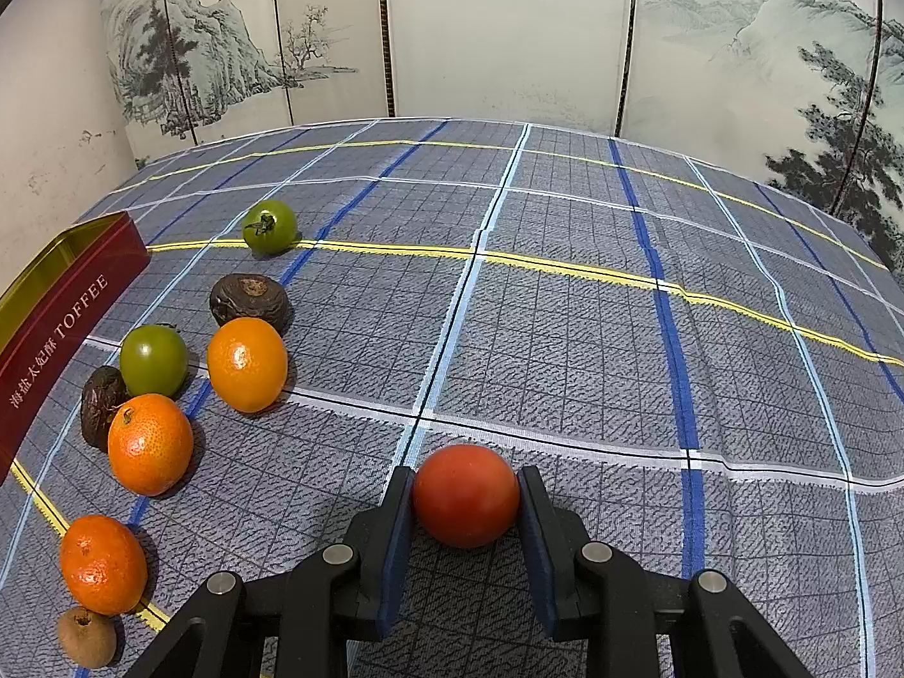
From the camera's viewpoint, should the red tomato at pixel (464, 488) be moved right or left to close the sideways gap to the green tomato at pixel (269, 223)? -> left
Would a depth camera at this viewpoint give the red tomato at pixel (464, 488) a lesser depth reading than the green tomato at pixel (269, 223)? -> yes
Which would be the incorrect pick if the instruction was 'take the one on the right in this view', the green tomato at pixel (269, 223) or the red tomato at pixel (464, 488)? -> the green tomato
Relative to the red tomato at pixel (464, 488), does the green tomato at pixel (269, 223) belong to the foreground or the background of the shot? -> the background
